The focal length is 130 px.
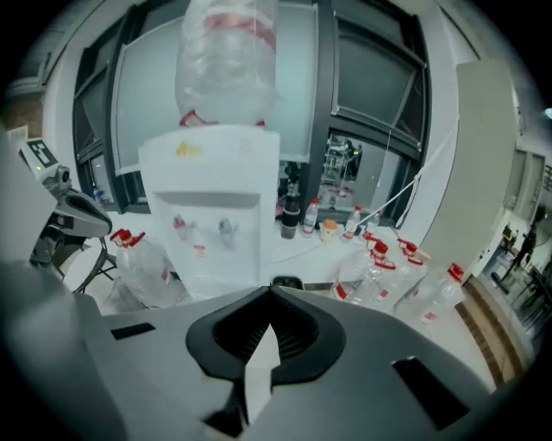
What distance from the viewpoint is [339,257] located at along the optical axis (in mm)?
705

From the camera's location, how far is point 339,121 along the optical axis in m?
0.591

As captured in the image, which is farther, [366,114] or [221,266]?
[366,114]

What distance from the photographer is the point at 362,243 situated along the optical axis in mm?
730

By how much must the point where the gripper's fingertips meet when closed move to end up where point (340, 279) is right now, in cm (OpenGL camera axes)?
(36.2, -27.5, -53.6)

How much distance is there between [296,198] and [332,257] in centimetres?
40.3

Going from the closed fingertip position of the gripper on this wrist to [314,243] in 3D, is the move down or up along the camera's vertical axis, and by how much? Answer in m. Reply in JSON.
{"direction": "down", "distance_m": 0.079}

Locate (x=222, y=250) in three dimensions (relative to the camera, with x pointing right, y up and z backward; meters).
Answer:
(-0.139, -0.078, -0.323)

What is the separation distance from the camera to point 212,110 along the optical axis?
1.981 feet

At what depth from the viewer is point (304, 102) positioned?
23.79 inches

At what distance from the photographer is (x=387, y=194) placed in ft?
3.198

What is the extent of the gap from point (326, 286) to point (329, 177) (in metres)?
0.764

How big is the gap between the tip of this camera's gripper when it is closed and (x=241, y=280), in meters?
0.315

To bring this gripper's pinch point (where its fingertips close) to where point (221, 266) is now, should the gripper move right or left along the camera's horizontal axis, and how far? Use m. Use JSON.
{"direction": "left", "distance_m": 0.152}

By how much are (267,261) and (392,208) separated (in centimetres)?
134.8

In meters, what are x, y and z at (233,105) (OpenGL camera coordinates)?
(-0.252, 0.679, -0.600)

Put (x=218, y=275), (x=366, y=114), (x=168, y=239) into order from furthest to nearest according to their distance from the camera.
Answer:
(x=366, y=114) > (x=218, y=275) > (x=168, y=239)

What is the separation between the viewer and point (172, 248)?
0.308m

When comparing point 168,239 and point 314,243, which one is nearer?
point 168,239

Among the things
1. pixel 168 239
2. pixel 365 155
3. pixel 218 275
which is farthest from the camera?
pixel 365 155

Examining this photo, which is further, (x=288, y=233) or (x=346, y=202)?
(x=346, y=202)

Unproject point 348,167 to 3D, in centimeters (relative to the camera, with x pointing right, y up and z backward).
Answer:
(51.2, 37.7, -82.3)

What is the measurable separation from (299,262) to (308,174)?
0.526 metres

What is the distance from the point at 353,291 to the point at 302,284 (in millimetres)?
272

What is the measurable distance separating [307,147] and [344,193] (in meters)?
0.451

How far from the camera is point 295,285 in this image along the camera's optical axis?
0.724 metres

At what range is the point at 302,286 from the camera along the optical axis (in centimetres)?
66.9
